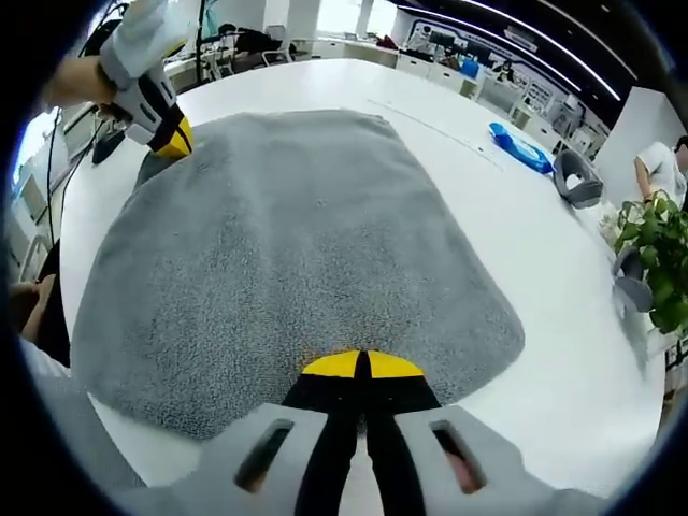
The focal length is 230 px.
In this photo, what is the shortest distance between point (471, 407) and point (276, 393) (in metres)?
0.120

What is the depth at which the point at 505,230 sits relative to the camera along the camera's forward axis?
0.701 ft

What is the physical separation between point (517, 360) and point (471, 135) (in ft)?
1.360

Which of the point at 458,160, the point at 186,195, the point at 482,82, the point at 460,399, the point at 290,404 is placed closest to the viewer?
the point at 290,404

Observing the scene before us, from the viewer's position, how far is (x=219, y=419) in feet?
0.251

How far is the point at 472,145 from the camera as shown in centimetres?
33.7

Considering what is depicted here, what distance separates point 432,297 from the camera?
0.140m

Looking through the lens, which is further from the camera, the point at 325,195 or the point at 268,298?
the point at 325,195

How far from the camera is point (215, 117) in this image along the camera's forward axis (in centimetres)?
26.4

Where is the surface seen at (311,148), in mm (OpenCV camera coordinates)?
(-46, -104, 212)

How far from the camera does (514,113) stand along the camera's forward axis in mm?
1646

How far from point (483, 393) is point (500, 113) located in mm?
2659

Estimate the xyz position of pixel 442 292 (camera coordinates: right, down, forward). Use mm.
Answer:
(58, 28, 143)

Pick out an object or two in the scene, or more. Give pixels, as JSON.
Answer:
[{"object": "green plant", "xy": [658, 269]}]

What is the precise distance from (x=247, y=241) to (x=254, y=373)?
0.272ft

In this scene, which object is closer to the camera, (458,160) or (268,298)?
(268,298)

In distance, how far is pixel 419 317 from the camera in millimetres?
131

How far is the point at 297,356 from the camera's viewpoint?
0.106 m
